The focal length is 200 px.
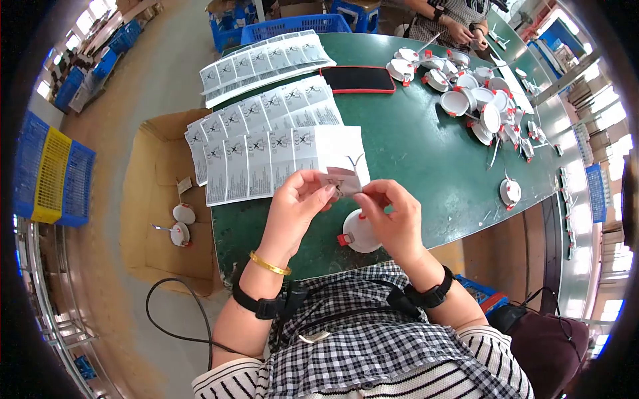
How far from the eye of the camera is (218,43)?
1.19 m

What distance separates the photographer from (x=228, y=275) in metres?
0.31

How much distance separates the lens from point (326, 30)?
3.405 ft

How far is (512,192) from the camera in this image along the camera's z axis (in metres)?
0.35

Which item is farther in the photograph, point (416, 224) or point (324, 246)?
point (324, 246)

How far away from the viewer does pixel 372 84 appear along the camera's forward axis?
2.611ft

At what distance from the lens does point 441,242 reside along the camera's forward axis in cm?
35.0

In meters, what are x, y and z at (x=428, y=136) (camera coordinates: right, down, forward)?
(0.224, -0.140, 0.393)

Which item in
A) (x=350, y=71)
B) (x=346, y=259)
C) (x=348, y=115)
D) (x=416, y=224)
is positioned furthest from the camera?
(x=350, y=71)

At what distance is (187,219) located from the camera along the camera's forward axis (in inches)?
18.86

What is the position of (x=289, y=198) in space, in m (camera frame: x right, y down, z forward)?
(-0.048, -0.002, 0.265)

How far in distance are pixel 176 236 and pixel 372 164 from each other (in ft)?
1.79

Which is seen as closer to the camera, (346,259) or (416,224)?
(416,224)

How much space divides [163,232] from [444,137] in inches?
32.30

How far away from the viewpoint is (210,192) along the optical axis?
32.7cm

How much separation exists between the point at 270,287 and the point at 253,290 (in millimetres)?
23

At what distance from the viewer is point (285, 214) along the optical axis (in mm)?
255

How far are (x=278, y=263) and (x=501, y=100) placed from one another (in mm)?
644

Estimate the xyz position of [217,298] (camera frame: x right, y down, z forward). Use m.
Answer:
(-0.233, 0.210, 0.355)

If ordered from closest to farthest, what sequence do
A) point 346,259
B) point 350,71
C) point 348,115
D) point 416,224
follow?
point 416,224 → point 346,259 → point 348,115 → point 350,71

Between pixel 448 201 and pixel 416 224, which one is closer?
pixel 416 224

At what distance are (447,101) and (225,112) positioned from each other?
0.50 meters

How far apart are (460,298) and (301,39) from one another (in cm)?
64.4
